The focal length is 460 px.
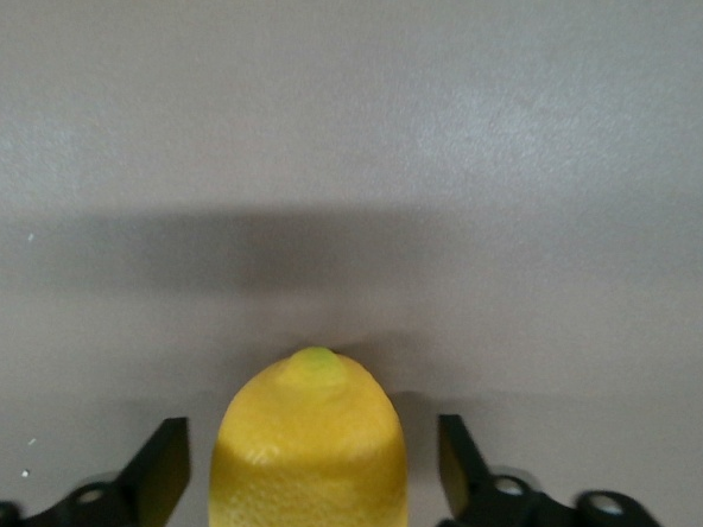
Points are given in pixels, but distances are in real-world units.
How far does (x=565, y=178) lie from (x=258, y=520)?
140 millimetres

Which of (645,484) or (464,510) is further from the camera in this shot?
(645,484)

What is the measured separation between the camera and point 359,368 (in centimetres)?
15.7

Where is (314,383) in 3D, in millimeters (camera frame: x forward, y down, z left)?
(139, 36, 11)

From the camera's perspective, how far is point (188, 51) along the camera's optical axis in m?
0.15

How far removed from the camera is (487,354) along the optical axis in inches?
6.47

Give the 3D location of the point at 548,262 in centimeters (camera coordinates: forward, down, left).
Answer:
(15.8, 0.0, -6.7)

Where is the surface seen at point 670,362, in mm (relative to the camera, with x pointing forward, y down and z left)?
(161, 35, -111)

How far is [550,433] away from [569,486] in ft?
0.07

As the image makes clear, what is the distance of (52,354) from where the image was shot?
6.91 inches

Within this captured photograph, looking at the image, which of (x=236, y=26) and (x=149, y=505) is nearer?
(x=149, y=505)

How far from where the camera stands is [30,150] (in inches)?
6.43

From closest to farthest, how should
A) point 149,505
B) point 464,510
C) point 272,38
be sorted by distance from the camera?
point 464,510, point 149,505, point 272,38

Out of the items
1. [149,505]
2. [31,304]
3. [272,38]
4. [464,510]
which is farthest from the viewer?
[31,304]

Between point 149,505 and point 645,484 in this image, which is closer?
point 149,505

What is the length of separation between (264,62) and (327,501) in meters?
0.14

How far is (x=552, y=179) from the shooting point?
0.15 metres

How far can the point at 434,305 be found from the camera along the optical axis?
16.3cm

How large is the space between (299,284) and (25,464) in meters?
0.14

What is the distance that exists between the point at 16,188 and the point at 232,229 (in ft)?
0.27

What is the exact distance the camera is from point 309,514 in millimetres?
121

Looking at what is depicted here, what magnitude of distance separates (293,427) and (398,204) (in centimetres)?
7.9

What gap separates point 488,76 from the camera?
149 millimetres
